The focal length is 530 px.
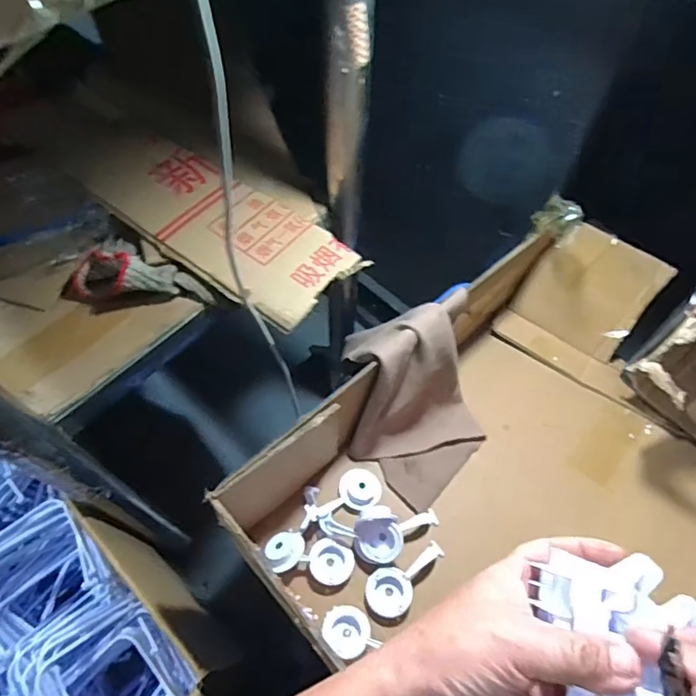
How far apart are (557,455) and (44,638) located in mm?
549

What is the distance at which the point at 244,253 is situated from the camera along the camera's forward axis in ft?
1.54

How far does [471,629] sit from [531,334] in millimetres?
421

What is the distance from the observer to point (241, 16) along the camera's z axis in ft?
1.90

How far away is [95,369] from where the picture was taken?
42.8cm

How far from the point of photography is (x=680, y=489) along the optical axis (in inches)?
21.31

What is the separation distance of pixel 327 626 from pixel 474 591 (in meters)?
0.23

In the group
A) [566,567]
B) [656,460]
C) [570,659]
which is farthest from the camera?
[656,460]

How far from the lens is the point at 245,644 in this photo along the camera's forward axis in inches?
29.37

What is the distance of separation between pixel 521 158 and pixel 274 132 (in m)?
0.26

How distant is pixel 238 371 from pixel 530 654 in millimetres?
635

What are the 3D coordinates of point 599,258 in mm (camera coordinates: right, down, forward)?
(278, -99, 585)

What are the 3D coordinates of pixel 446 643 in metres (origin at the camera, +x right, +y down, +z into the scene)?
(0.048, 0.145, 0.259)

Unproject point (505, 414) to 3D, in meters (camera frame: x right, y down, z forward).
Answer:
(0.175, 0.074, 0.590)

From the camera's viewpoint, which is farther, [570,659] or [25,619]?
[25,619]

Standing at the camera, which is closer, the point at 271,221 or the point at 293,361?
the point at 271,221

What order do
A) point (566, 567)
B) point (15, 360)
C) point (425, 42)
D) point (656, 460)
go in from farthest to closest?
1. point (656, 460)
2. point (425, 42)
3. point (15, 360)
4. point (566, 567)

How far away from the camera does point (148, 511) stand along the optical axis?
2.300 feet

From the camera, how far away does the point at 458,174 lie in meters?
0.60

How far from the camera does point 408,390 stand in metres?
0.52

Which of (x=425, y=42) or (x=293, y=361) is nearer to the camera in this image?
(x=425, y=42)

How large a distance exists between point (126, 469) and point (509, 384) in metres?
0.60

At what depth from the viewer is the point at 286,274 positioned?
1.539 feet
